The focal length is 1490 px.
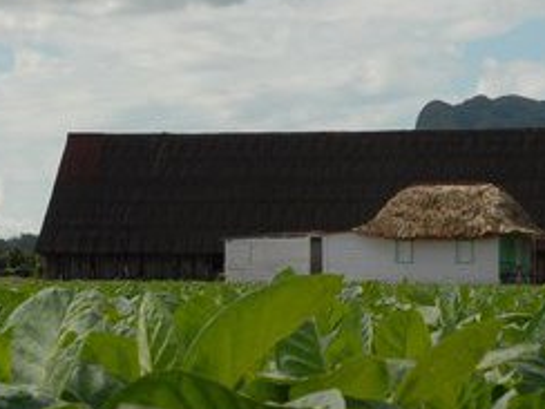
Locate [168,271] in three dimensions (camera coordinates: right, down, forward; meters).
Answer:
(-3.56, 2.31, 52.02)

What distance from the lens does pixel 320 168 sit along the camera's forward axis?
53977 mm

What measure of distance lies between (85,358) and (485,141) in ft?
173

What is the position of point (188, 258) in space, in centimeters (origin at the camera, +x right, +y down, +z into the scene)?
(-285, 184, 5171)

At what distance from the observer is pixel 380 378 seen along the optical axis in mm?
1782

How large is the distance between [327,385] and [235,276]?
44.5 metres

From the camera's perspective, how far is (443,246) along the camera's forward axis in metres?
44.8

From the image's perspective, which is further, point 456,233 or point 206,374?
point 456,233

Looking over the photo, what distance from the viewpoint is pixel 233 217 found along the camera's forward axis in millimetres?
52173

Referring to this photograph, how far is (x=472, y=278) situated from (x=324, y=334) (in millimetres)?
40833

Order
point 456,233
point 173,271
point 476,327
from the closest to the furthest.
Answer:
1. point 476,327
2. point 456,233
3. point 173,271

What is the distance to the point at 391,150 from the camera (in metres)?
54.4

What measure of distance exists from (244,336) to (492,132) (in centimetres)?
5345

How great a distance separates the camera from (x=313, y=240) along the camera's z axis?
4584cm

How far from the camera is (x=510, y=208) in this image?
152 feet

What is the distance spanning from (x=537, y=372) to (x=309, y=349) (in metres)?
0.37

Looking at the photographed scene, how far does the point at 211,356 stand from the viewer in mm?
1747

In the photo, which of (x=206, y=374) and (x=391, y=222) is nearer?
(x=206, y=374)

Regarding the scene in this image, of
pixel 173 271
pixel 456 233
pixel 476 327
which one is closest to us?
pixel 476 327

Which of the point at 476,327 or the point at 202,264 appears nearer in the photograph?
the point at 476,327

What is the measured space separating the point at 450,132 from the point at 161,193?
35.4 feet

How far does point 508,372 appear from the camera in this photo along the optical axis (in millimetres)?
2314

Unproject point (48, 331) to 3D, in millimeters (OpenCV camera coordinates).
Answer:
(-312, 178, 2122)
